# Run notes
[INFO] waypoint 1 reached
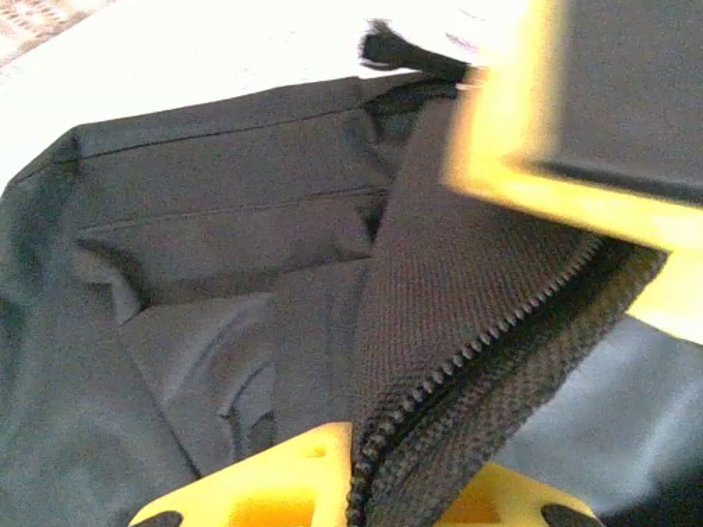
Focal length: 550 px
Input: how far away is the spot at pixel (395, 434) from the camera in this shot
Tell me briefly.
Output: Estimated at 6.7 centimetres.
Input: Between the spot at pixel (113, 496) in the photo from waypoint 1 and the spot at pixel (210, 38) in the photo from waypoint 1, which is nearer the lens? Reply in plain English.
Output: Looks like the spot at pixel (113, 496) in the photo from waypoint 1.
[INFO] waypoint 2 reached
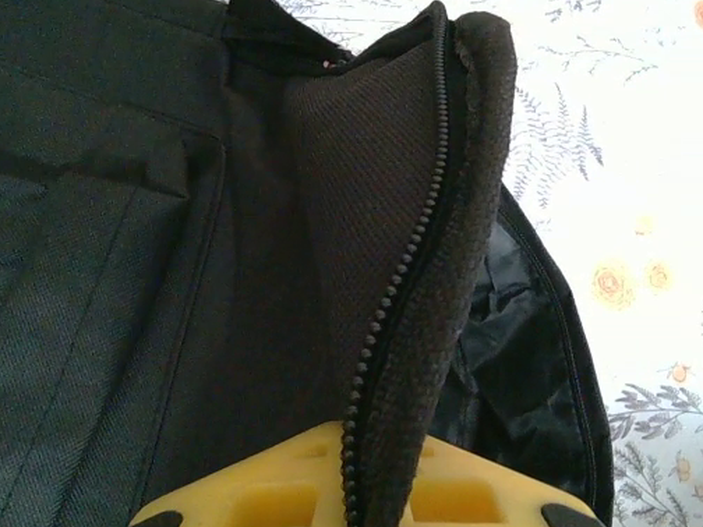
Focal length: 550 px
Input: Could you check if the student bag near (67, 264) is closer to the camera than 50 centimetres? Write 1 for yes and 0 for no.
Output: 1
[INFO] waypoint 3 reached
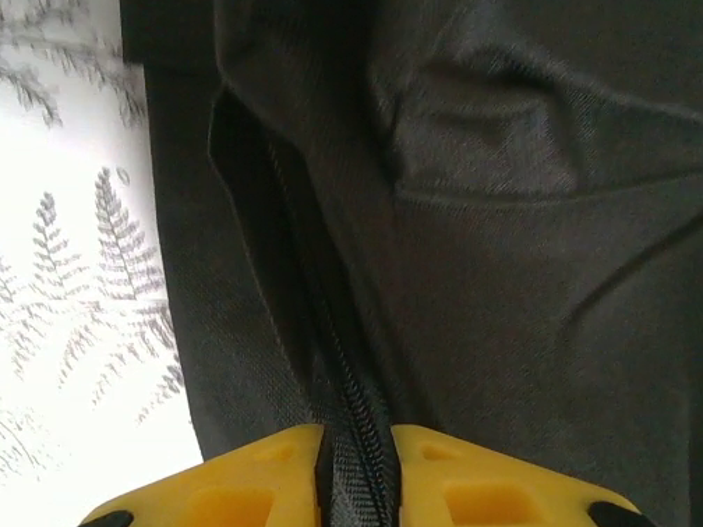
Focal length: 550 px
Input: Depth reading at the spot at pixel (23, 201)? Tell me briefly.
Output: I'd estimate 16.1 centimetres.
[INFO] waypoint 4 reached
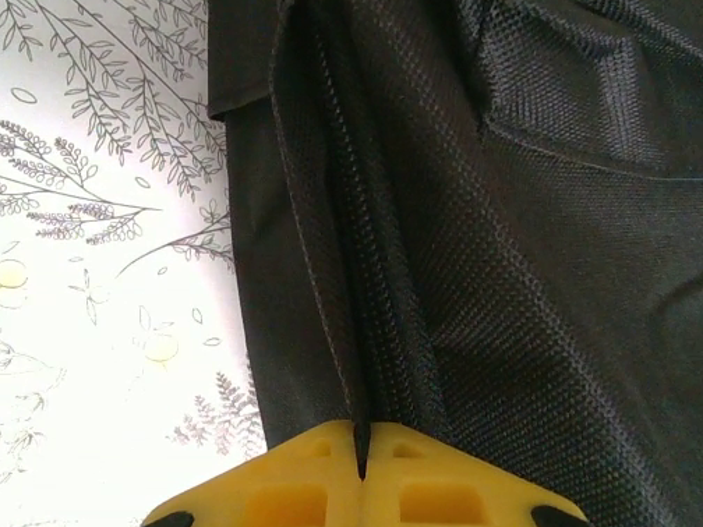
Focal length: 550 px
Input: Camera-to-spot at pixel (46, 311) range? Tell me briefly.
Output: Its depth is about 19.3 centimetres.
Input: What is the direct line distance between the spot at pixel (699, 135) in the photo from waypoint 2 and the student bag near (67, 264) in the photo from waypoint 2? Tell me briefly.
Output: roughly 45.1 centimetres
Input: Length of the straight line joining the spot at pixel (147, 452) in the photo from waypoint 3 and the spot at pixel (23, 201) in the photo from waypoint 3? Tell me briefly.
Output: About 10.1 centimetres.
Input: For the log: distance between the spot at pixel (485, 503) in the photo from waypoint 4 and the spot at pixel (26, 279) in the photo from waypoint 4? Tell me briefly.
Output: I get 18.1 centimetres.
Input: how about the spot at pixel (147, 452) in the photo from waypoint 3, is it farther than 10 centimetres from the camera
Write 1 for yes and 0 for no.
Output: 1
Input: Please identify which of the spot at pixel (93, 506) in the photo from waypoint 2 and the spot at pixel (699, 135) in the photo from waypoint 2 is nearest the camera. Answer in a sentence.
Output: The spot at pixel (93, 506) in the photo from waypoint 2 is nearer.
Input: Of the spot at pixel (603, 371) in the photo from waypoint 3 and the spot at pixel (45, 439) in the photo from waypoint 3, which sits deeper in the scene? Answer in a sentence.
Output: The spot at pixel (603, 371) in the photo from waypoint 3, it's more distant.
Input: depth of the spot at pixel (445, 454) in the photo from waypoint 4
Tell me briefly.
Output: The depth is 7.8 centimetres.
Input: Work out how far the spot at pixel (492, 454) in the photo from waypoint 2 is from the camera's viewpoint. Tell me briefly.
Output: Close to 26.9 centimetres.
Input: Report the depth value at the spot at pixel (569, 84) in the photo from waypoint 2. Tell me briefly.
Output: 39.6 centimetres.
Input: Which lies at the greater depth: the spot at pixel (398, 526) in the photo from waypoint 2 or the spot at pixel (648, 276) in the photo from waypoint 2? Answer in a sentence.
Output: The spot at pixel (648, 276) in the photo from waypoint 2 is further away.
